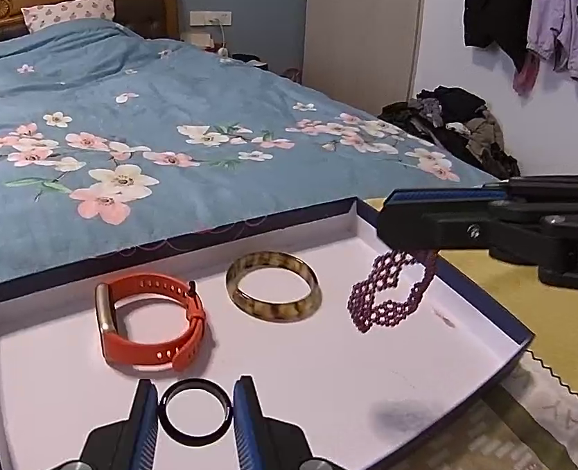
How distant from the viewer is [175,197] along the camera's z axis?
52.1 centimetres

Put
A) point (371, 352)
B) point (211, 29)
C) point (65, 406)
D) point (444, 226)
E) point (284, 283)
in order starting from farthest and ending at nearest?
1. point (211, 29)
2. point (284, 283)
3. point (371, 352)
4. point (65, 406)
5. point (444, 226)

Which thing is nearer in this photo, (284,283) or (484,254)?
(284,283)

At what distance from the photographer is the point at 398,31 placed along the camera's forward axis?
195.6cm

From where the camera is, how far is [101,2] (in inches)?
64.91

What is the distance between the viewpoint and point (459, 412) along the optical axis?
7.97 inches

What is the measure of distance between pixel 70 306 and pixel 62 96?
917 mm

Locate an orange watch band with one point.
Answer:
(151, 325)

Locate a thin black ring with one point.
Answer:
(194,413)

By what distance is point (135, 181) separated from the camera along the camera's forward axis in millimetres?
540

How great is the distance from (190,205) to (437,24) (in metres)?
1.79

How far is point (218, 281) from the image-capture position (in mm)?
284

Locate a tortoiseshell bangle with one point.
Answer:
(274, 288)

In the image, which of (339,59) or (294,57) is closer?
(339,59)

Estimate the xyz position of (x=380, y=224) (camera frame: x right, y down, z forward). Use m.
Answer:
(0.035, -0.004, 0.162)

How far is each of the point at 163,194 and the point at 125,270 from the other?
0.932 ft

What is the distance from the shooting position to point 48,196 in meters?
0.45

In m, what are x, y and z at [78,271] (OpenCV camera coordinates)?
(-0.127, 0.021, 0.237)

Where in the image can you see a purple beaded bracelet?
[390, 290]

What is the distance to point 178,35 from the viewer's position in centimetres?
205.4

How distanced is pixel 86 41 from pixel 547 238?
1.84 metres
